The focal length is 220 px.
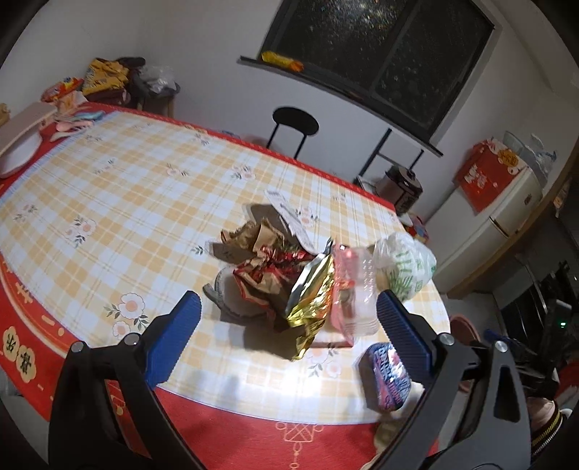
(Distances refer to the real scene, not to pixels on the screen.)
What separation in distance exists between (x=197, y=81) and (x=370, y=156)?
126.6 centimetres

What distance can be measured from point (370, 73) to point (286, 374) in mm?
1606

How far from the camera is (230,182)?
47.7 centimetres

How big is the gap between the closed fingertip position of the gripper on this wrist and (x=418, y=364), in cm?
8.5

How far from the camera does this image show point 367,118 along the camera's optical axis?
49.82 inches

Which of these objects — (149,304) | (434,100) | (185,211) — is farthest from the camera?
(434,100)

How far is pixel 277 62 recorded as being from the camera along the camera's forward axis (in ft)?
3.28

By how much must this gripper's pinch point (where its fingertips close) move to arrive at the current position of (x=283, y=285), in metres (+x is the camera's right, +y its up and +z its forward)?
(-0.008, -0.029, 0.131)

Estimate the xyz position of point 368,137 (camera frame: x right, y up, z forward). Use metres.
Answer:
(0.537, 0.645, 1.367)

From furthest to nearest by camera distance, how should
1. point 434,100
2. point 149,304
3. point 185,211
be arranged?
point 434,100 > point 185,211 > point 149,304

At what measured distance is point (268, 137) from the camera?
136.8cm

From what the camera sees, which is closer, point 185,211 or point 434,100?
point 185,211

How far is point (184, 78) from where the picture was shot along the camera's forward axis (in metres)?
1.01

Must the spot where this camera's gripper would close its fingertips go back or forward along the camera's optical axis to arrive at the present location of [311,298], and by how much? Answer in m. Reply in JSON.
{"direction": "forward", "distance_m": 0.096}

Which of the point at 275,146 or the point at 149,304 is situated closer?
the point at 149,304

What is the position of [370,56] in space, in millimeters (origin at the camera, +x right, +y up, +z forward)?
(521, 1135, 1037)

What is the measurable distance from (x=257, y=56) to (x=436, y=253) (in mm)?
1911

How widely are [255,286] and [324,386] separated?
6.93 inches

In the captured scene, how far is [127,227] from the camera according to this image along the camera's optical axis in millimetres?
302

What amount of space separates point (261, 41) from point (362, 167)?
111.9 centimetres

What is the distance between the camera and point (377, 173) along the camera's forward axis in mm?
1563

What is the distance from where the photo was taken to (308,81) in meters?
1.09

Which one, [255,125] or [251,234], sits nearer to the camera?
[251,234]

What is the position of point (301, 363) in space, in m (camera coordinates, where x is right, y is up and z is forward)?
(0.017, -0.183, 0.271)

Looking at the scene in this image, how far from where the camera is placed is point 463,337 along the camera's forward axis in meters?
0.51

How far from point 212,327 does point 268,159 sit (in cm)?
47.7

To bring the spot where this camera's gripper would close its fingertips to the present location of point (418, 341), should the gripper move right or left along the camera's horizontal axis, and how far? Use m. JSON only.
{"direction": "right", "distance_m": 0.049}
